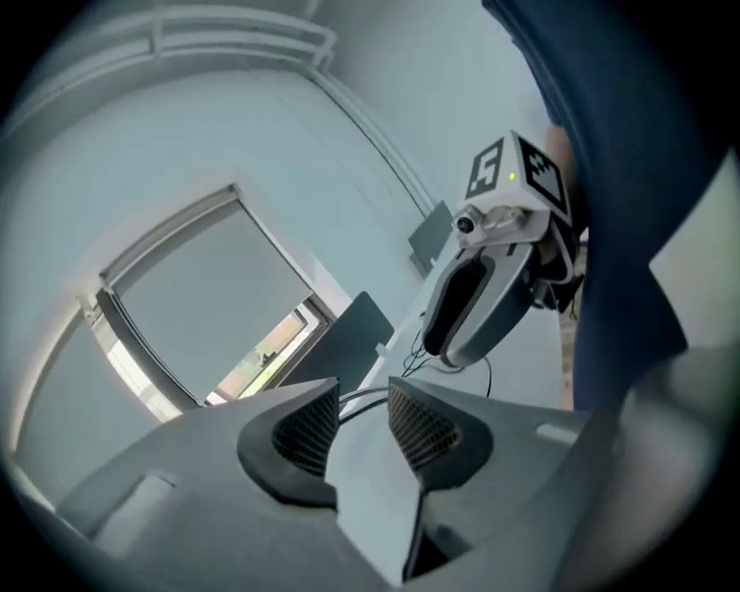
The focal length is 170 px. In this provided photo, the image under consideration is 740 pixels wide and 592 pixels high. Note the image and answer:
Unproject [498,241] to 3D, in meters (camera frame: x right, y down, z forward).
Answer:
(0.108, -0.044, 0.121)

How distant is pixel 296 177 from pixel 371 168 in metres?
0.614

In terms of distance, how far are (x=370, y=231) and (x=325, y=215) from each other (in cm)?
26.6

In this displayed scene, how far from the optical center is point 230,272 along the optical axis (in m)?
0.631

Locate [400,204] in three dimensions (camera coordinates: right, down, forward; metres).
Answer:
(0.236, -0.661, 1.179)

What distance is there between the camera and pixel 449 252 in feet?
3.627

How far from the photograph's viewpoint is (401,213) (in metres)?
1.159

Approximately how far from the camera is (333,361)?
22.30 inches

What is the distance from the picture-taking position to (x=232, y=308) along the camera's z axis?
61.8 centimetres

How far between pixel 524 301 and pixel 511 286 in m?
0.018

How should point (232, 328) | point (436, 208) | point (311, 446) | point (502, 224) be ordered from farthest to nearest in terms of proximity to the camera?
point (436, 208) > point (232, 328) > point (502, 224) > point (311, 446)

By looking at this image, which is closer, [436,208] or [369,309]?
[369,309]

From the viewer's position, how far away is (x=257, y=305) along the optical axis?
26.85 inches

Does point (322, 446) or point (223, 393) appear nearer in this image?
point (322, 446)

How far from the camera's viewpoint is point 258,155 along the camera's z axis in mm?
600

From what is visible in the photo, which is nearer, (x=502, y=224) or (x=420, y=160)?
(x=502, y=224)

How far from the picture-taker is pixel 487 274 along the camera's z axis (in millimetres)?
115

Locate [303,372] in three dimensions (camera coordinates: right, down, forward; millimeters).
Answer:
(-201, 244, 499)

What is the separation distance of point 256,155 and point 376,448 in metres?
1.209

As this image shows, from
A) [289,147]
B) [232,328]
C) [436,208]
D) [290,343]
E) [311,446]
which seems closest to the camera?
[311,446]

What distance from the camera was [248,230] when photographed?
27.42 inches

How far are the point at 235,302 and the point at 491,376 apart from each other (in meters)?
0.920

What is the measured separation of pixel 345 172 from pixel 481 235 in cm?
103.3
